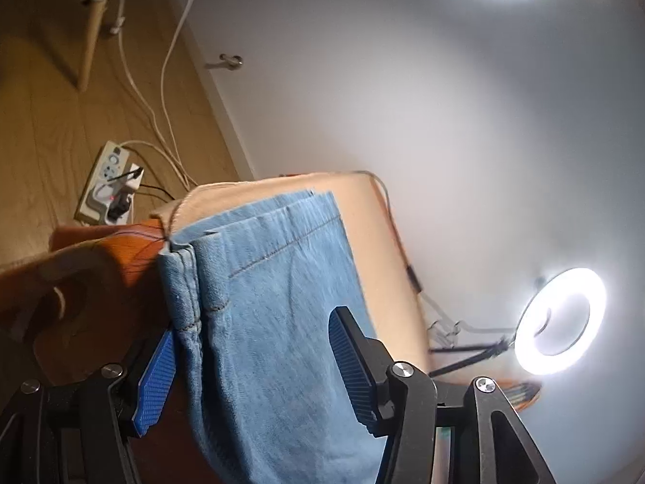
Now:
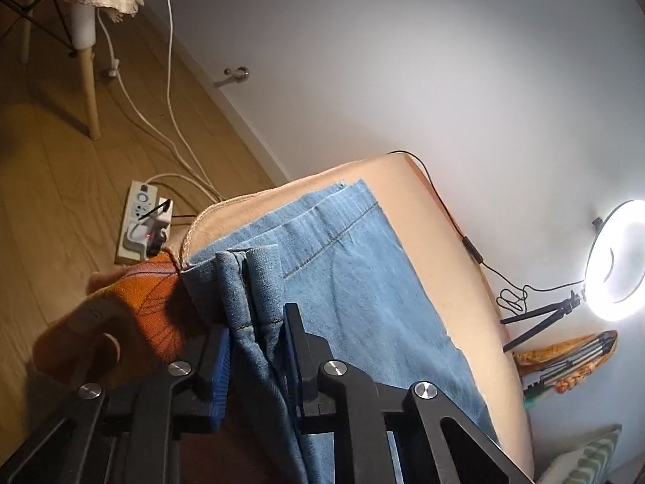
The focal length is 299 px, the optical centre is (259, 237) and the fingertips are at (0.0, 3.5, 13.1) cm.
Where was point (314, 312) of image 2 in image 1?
[272, 300]
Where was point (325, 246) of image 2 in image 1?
[288, 244]
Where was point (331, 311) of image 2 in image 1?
[286, 302]
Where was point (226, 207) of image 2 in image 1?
[211, 189]
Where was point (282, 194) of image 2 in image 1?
[259, 189]
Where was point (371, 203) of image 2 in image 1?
[334, 215]
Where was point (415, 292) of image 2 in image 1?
[357, 303]
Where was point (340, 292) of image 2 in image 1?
[295, 287]
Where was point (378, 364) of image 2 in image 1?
[319, 357]
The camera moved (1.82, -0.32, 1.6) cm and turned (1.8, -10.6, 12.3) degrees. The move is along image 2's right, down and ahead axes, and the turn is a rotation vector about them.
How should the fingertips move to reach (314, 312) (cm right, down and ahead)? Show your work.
Match in image 1: (272, 300)
Lens distortion: small
Corrected for the turn = (272, 300) rotated by (-1.8, 10.6, -12.3) degrees = (343, 301)
Parallax in x = 343 - 314 = 29 px
Pixels from centre = 343 - 259 = 84 px
Depth = (focal length * move right - pixels from centre * move ahead) / parallax = (299 * 1.82 - 84 * 1.6) / 29 = (544.18 - 134.4) / 29 = 409.78 / 29 = 14.1 cm
Right of the camera ~ 2.7 cm
Down from the camera ~ 3.7 cm
From the fingertips = (right, down, depth) - fingertips = (2.7, 3.7, 14.1) - (0.0, 3.5, 13.1) = (2.7, 0.2, 1.0) cm
Between the fingers? maybe
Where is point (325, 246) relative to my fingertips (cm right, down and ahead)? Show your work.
Match in image 1: (288, 244)
Lens distortion: small
Corrected for the turn = (288, 244) rotated by (-1.8, 10.6, -12.3) degrees = (347, 241)
Parallax in x = 347 - 325 = 22 px
Pixels from centre = 347 - 259 = 88 px
Depth = (focal length * move right - pixels from centre * move ahead) / parallax = (299 * 1.82 - 88 * 1.6) / 22 = (544.18 - 140.8) / 22 = 403.38 / 22 = 18.3 cm
Right of the camera = (x - centre x) * depth / focal length = (325 - 259) * 18.3 / 299 = 4.0 cm
Down from the camera = (y - centre y) * depth / focal length = (246 - 237) * 18.3 / 299 = 0.6 cm
From the fingertips = (right, down, depth) - fingertips = (4.0, 0.6, 18.3) - (0.0, 3.5, 13.1) = (4.0, -2.9, 5.2) cm
Between the fingers? no
